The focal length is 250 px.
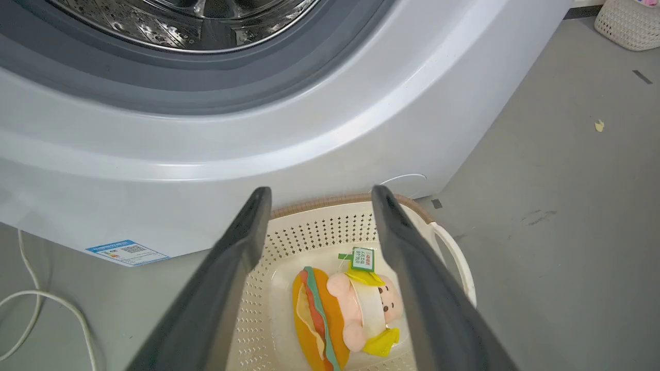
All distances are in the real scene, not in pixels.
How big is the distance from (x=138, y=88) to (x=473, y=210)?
564 mm

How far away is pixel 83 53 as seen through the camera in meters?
0.199

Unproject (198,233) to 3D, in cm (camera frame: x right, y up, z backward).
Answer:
(-20.3, -8.4, -39.8)

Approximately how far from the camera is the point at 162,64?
247 millimetres

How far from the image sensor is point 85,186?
0.251 m

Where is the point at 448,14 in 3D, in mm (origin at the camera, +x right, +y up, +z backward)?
(102, 139, -204)

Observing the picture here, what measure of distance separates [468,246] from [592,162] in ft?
1.299

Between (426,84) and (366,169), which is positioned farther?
(366,169)

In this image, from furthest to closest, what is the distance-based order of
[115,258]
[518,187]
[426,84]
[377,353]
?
1. [518,187]
2. [115,258]
3. [377,353]
4. [426,84]

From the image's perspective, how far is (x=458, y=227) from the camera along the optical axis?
19.31 inches

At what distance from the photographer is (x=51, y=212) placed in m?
0.270

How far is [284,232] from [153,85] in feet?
0.862

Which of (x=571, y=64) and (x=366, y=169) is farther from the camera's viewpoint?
(x=571, y=64)

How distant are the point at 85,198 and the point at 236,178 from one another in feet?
0.525

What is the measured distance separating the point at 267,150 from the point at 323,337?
0.256m

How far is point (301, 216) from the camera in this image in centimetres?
37.5

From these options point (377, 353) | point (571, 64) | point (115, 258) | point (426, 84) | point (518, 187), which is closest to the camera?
point (426, 84)

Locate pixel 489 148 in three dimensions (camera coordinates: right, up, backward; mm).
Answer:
(384, 75, -584)

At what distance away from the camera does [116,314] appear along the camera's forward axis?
443 mm

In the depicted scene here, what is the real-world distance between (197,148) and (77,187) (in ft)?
0.408

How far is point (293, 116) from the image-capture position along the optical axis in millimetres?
265

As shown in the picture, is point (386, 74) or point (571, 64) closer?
point (386, 74)

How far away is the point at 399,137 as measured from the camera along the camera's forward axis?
0.999 ft
